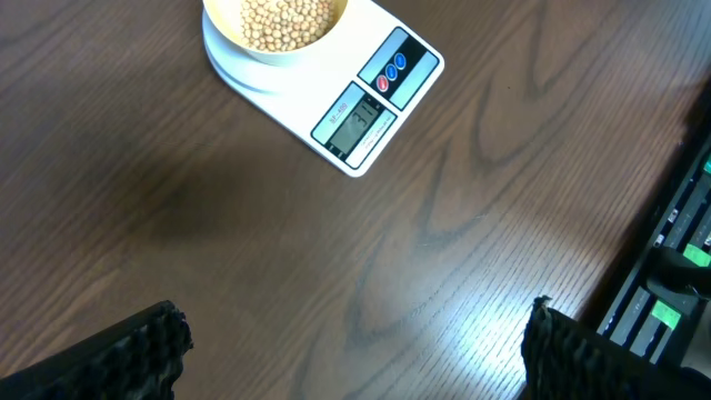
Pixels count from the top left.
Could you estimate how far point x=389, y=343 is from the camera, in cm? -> About 33.5 cm.
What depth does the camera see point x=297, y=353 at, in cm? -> That's 33.0 cm.
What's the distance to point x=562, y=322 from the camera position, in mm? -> 84 mm or so.
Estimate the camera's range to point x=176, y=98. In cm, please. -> About 35.7 cm from the camera.
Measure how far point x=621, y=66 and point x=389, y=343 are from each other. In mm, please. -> It's about 379 mm.
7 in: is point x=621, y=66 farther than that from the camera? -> yes
